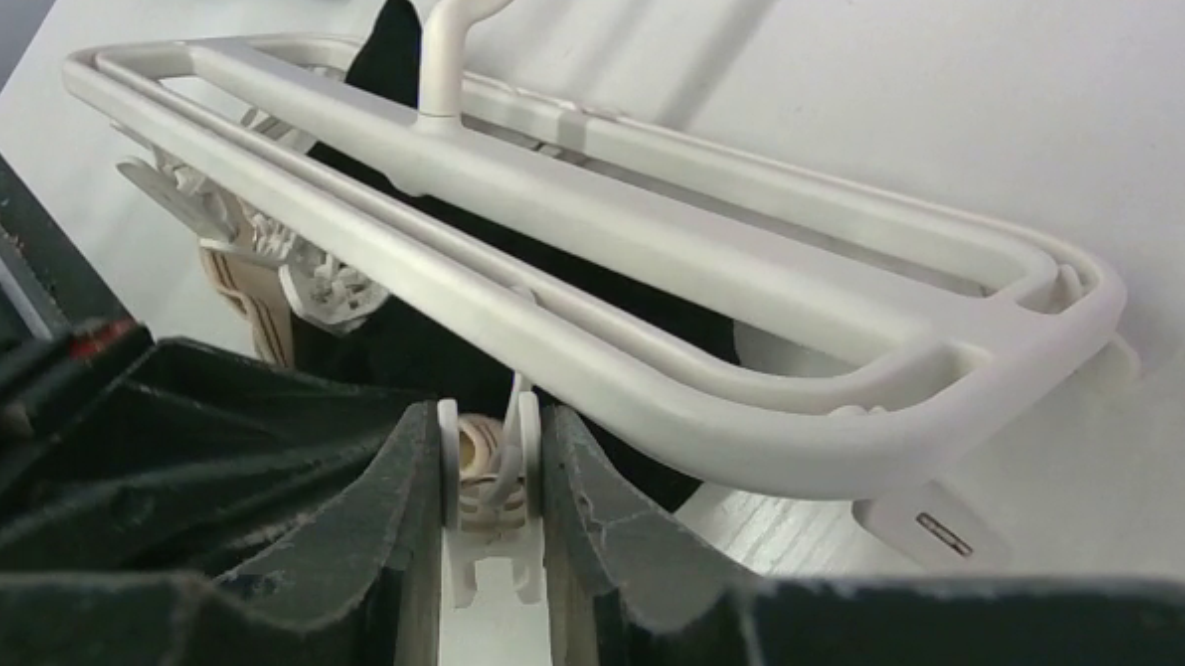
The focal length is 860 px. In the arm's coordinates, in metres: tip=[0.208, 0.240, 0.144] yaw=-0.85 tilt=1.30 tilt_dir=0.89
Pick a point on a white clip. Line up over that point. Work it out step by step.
White clip: at (484, 509)
Spot straight below the gripper: (732, 518)
Gap right in the picture ~ 0.000 m
Gap up in the picture ~ -0.016 m
Picture right, in the arm's axes = (cos(yaw), sin(yaw)) = (cos(-0.85), sin(-0.85)) = (0.660, -0.751)
Picture up, in the arm's axes = (-sin(yaw), cos(yaw)) = (0.751, 0.660)
Move = gap right * picture right + gap up * picture up = 0.000 * (0.660, -0.751) + (-0.016) * (0.751, 0.660) = (-0.012, -0.011) m
Target = tip + move = (0.208, 0.240) + (-0.012, -0.011) = (0.196, 0.229) m
Distance to move = sqrt((-0.012)**2 + (-0.011)**2) = 0.016 m
Lined up before moving (within 0.02 m)? 0.016 < 0.02, so yes
